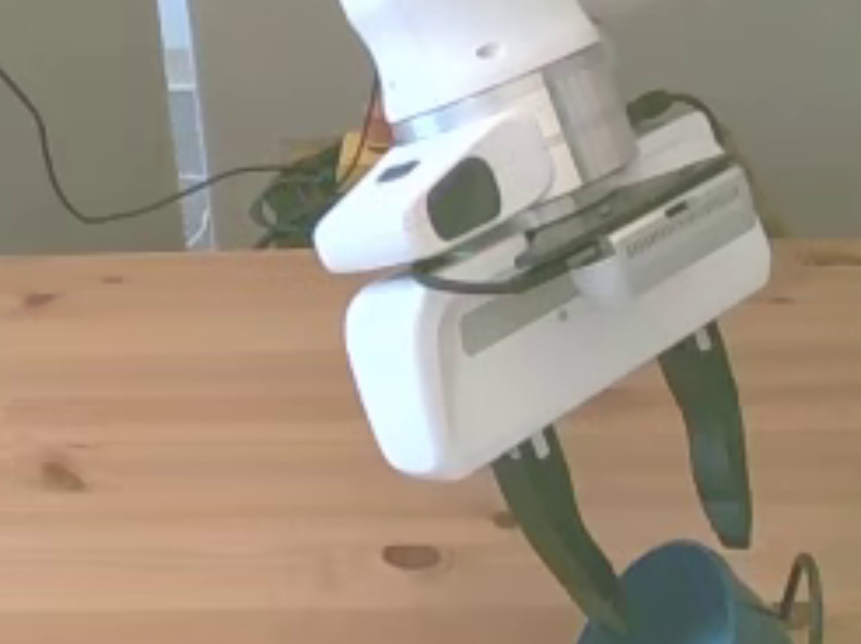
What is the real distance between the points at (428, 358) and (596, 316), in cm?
8.5
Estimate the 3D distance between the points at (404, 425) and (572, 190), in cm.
10.9
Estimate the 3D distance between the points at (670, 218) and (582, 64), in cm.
8.9
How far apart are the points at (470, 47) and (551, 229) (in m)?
0.074
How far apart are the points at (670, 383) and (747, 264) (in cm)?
5.9
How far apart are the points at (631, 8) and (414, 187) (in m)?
0.151
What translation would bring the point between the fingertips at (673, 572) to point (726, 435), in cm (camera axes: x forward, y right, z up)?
0.5, 2.3, 5.6
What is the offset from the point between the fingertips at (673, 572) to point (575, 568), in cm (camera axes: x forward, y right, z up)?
-3.9, -4.7, 0.8
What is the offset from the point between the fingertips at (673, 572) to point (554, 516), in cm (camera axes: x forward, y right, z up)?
-4.6, -5.6, 2.9
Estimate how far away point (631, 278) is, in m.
0.546
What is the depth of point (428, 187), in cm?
48.3
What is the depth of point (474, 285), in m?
0.504
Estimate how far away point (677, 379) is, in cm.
58.3
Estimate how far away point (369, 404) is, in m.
0.513
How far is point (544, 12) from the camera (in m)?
0.500
